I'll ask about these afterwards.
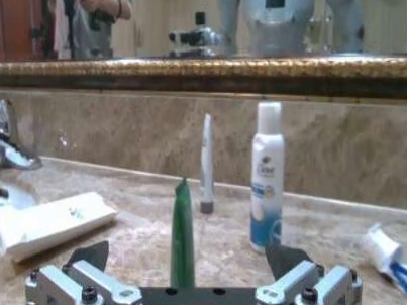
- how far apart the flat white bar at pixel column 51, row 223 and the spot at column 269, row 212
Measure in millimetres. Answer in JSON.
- {"answer_mm": 269}
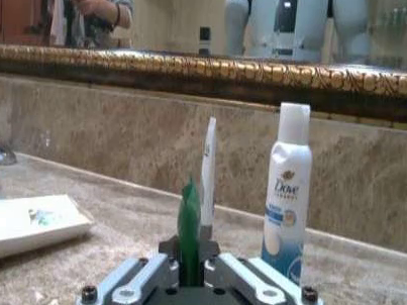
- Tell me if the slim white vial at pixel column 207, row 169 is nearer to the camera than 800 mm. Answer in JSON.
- {"answer": true}
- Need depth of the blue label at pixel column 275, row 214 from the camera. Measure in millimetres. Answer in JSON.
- {"answer_mm": 317}
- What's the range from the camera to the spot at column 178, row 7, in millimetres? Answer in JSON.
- {"answer_mm": 3110}
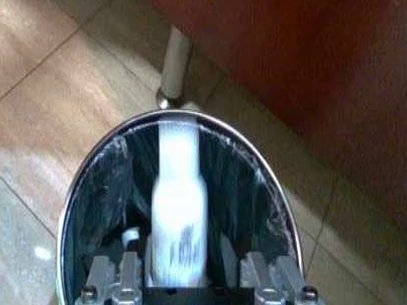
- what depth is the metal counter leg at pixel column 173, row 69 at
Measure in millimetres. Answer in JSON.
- {"answer_mm": 617}
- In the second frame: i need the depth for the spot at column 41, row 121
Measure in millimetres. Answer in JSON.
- {"answer_mm": 652}
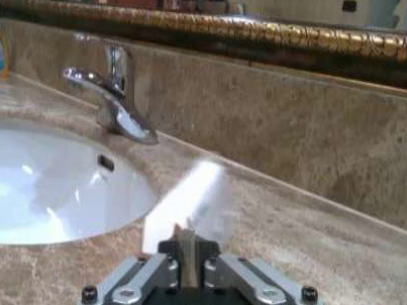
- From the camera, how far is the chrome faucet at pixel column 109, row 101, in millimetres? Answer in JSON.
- {"answer_mm": 549}
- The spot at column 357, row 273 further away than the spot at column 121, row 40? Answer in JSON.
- {"answer": false}
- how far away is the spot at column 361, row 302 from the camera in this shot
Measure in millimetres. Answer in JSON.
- {"answer_mm": 285}
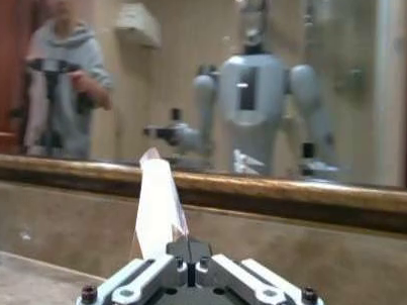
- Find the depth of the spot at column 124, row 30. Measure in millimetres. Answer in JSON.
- {"answer_mm": 2599}
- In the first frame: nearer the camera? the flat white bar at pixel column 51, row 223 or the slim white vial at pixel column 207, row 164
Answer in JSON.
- {"answer": "flat white bar"}
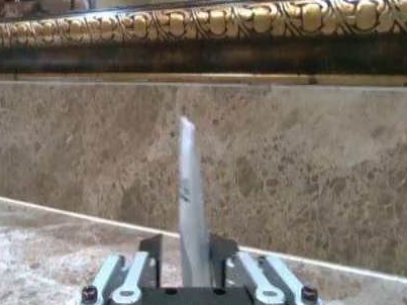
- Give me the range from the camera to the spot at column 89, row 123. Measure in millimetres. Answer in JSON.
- {"answer_mm": 368}
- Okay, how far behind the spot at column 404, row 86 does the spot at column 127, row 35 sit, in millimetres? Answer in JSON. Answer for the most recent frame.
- {"answer_mm": 48}
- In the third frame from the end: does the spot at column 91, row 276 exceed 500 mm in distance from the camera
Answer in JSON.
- {"answer": false}
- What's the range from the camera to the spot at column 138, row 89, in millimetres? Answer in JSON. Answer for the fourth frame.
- {"answer_mm": 675}
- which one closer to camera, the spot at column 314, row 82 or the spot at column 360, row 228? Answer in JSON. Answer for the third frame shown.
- {"answer": "spot at column 314, row 82"}
